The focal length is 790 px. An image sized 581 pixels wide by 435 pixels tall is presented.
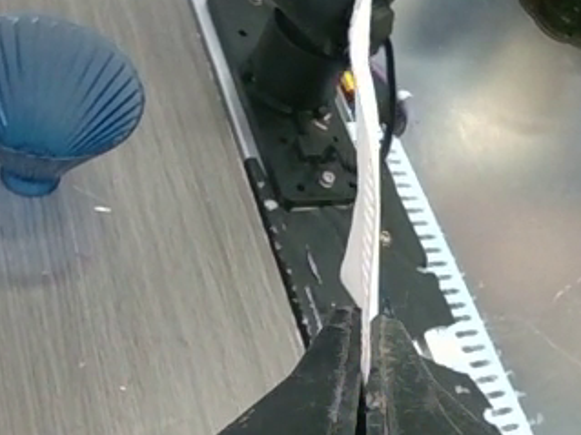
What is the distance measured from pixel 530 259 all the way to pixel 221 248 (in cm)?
23.8

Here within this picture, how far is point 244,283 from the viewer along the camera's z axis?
1.559 feet

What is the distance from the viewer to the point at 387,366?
0.11 meters

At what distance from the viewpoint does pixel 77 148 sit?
450mm

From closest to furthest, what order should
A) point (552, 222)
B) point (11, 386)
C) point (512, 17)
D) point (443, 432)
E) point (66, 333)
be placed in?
point (443, 432) → point (11, 386) → point (66, 333) → point (552, 222) → point (512, 17)

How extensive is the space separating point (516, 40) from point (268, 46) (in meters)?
0.32

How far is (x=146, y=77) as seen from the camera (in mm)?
545

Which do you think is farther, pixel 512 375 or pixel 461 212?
pixel 461 212

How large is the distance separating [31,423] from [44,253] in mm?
96

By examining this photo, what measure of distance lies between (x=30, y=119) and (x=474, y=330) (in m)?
0.30

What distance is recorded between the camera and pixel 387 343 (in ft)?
0.41

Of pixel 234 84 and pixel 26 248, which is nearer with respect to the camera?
pixel 26 248

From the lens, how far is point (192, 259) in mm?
471

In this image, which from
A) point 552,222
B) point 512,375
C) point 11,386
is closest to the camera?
point 11,386

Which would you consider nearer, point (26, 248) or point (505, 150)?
point (26, 248)

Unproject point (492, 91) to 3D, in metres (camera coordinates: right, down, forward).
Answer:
(0.178, -0.110, 0.678)

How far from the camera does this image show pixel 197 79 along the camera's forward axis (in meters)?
0.56

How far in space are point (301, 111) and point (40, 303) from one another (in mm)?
222

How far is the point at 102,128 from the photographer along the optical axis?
0.43 meters

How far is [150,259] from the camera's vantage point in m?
0.46

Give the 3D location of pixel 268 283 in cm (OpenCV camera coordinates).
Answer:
(-1.2, 4.0, 48.2)

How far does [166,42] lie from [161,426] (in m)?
0.28

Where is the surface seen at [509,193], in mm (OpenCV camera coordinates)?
(173, -19, 608)
